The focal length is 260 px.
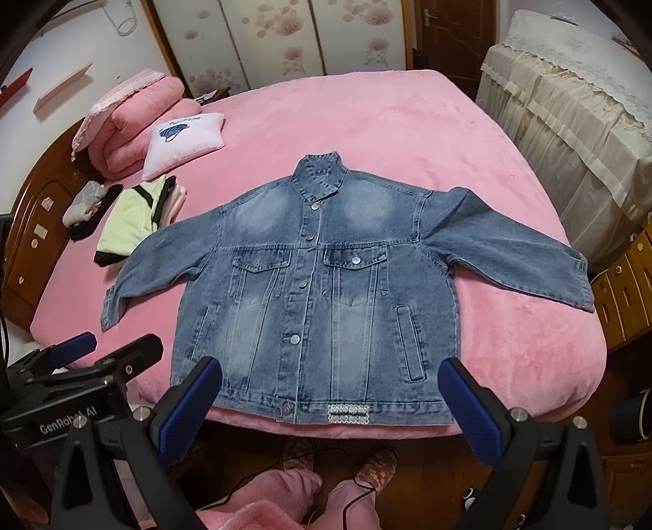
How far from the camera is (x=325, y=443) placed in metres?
0.754

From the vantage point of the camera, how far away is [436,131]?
737 millimetres

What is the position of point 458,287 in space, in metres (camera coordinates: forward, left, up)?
(0.434, -0.247, -0.039)

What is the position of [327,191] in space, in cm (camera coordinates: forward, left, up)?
(62.4, -0.4, 18.4)

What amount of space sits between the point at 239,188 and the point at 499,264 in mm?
710

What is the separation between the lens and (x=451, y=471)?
0.619 metres

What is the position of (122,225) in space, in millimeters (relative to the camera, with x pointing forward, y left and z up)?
(626, 650, 141)

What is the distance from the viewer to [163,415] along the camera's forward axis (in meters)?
0.066

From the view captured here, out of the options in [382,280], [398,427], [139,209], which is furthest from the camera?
[139,209]

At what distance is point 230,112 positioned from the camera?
1.190 meters

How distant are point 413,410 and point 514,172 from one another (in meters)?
0.693

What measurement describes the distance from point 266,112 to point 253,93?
46.7cm

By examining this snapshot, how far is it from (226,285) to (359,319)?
0.948ft

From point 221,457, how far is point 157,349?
3.391 ft

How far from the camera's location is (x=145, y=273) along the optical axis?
0.570m

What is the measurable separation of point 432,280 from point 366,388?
8.70 inches

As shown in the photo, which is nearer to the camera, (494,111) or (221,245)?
(221,245)

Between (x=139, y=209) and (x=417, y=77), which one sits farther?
(x=417, y=77)

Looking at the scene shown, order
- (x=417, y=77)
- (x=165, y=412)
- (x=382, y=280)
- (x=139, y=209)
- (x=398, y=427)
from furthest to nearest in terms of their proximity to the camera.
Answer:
(x=417, y=77) > (x=139, y=209) > (x=382, y=280) > (x=398, y=427) > (x=165, y=412)

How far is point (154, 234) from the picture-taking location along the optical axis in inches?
23.31

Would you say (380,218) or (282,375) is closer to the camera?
(282,375)

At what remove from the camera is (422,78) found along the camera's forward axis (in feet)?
3.630

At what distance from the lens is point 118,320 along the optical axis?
1.739 feet
